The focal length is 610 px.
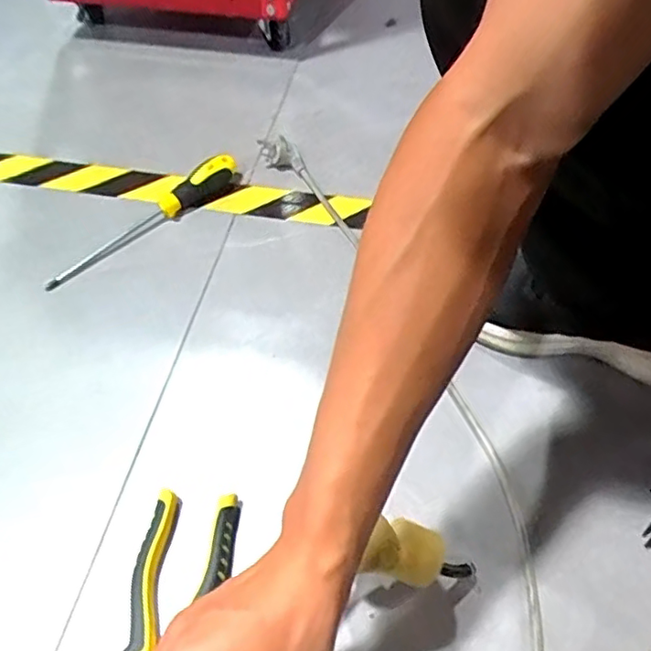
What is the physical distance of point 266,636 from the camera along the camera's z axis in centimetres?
26.9

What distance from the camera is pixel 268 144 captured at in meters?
0.727

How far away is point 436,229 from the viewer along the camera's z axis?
262 millimetres

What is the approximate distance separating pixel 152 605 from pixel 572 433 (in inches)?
14.40

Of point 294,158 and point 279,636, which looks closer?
point 279,636

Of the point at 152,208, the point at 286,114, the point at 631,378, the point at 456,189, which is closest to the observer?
the point at 456,189

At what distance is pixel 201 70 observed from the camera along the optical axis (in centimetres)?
83.5

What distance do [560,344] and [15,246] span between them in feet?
1.869

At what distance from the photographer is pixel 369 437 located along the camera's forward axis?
27.8 centimetres

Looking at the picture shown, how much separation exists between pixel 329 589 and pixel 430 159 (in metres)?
0.197

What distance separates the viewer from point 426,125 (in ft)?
0.869

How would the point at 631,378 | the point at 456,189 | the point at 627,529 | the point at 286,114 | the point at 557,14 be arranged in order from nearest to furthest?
the point at 557,14 → the point at 456,189 → the point at 627,529 → the point at 631,378 → the point at 286,114

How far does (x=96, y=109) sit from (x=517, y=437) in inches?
27.45

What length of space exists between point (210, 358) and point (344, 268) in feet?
0.560

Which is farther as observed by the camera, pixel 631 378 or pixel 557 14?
pixel 631 378

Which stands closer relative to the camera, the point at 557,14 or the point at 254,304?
the point at 557,14

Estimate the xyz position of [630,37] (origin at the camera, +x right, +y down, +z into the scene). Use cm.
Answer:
(10.9, -10.4, 22.0)

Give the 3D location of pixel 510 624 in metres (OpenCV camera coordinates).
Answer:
(0.132, 0.212, 0.435)

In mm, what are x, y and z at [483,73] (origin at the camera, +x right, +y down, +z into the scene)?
(63, -101, 246)

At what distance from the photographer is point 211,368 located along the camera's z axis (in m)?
0.572

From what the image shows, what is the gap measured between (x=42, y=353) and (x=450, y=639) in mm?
428

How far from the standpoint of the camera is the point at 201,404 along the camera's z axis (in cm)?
55.5

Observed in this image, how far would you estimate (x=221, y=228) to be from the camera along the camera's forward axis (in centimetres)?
67.5
